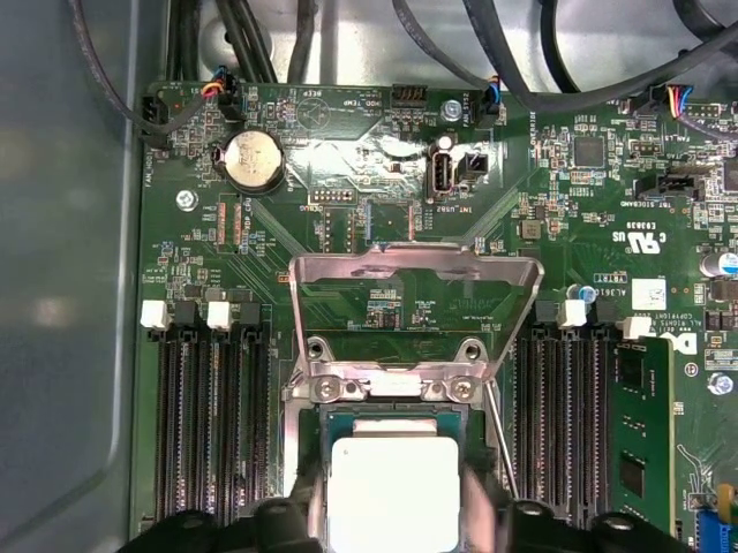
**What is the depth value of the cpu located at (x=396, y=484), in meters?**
0.146 meters

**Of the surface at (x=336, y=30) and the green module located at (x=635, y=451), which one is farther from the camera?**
the surface at (x=336, y=30)

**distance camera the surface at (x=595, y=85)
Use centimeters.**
18.4 centimeters

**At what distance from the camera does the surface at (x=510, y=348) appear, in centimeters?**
16.4 centimeters

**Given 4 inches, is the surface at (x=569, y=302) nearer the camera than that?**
no

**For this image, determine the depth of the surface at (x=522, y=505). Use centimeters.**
10.7 centimeters

